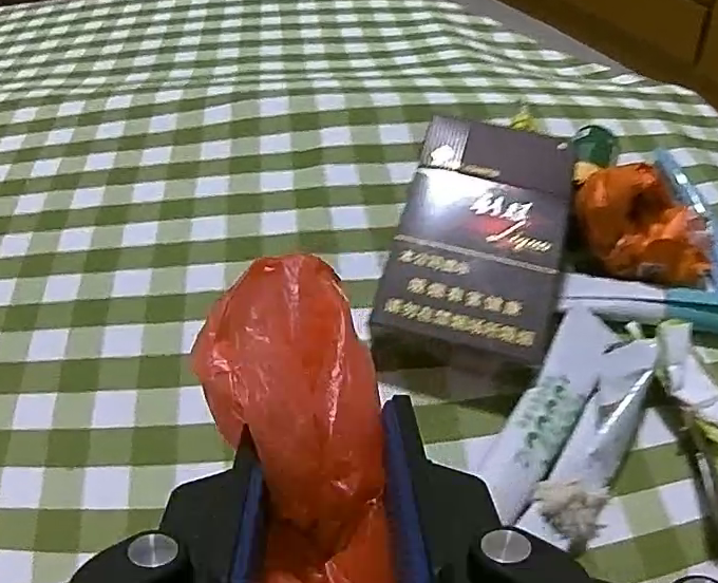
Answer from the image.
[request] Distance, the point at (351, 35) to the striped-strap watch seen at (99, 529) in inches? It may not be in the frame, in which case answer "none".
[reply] none
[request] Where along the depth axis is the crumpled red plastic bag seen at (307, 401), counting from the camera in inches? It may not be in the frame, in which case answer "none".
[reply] 4.3 inches
